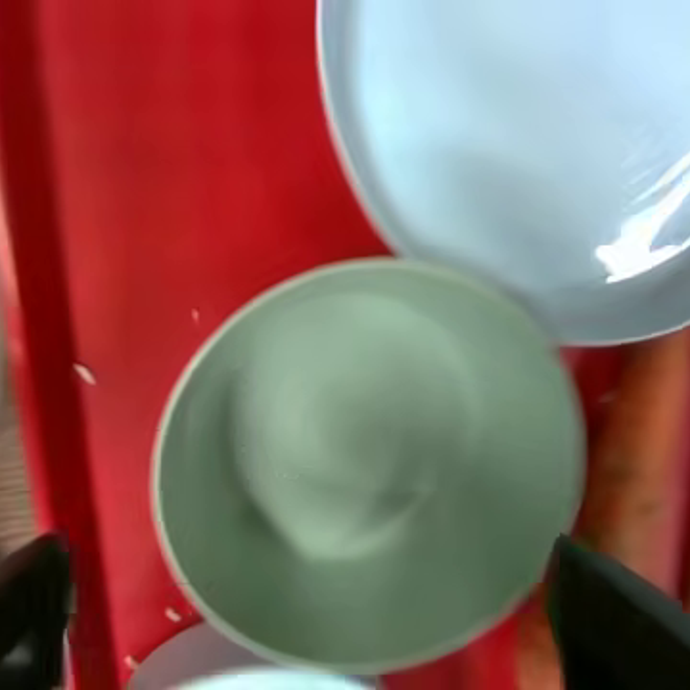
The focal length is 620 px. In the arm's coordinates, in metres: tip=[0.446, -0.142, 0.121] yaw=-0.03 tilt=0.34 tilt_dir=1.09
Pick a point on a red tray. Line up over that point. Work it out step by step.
Red tray: pixel (171, 200)
Going straight down, the gripper lands at: (257, 395)
Error right in the picture ≈ -0.027 m
Error up in the picture ≈ 0.063 m
Picture right, in the arm's axes = (cos(yaw), sin(yaw)) = (cos(-0.03), sin(-0.03)) = (1.000, -0.030)
Picture up, in the arm's axes = (-sin(yaw), cos(yaw)) = (0.030, 1.000)
Move = error right × picture right + error up × picture up = -0.027 × (1.000, -0.030) + 0.063 × (0.030, 1.000) = (-0.025, 0.064) m
Target = tip + move = (0.446, -0.142) + (-0.025, 0.064) = (0.421, -0.078) m
Distance to move = √((-0.025)² + 0.064²) = 0.069 m
Lined up before the move (within 0.02 m)? 0.069 ≥ 0.02, so no
